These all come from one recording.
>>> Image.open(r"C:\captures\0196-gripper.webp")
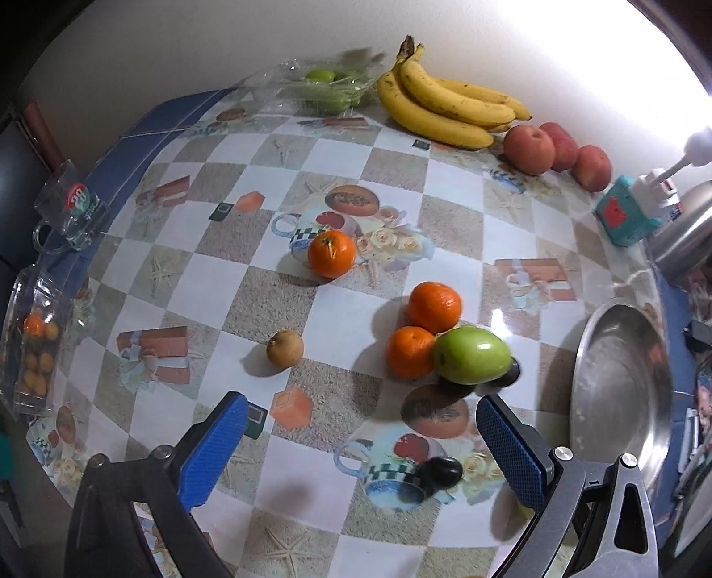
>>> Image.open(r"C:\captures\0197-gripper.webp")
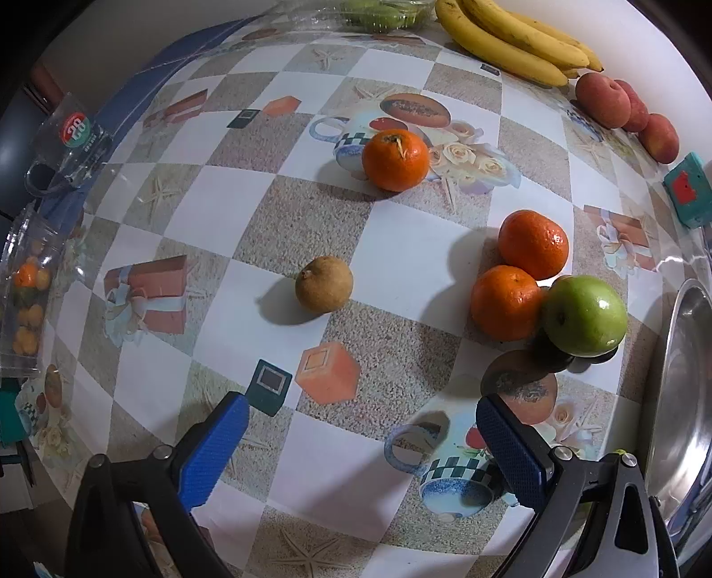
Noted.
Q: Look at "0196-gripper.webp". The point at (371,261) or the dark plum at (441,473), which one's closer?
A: the dark plum at (441,473)
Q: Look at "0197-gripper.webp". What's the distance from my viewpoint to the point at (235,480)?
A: 4.4 inches
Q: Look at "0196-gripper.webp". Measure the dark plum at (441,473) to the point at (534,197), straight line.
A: 12.5 inches
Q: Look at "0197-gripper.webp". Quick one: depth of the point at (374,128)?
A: 6.6 inches
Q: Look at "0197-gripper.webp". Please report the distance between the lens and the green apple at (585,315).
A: 3.0 inches
